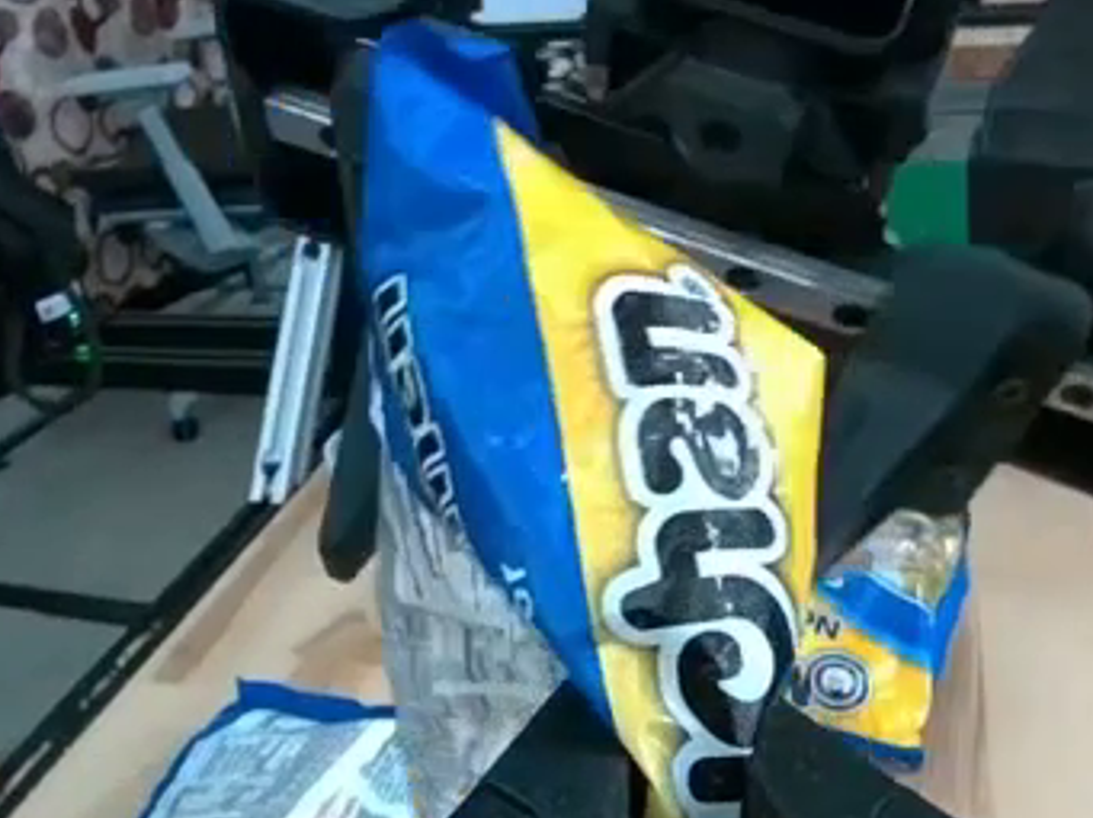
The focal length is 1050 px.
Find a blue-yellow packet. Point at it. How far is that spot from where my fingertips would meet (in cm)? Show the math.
Where the fingertips would meet: at (683, 709), depth ≈ 10.9 cm
Blue-yellow packet: at (604, 392), depth ≈ 9.0 cm
Forward = object depth − fingertip depth = 9.0 − 10.9 = -1.9 cm
Right of the fingertips ≈ -0.9 cm
Down from the fingertips ≈ -3.0 cm
Straight-line distance = √(forward² + right² + down²) = √((-1.9)² + (-0.9)² + (-3.0)²) = 3.7 cm
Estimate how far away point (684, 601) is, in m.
0.086
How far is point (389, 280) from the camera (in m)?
0.104
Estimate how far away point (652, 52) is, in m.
0.178
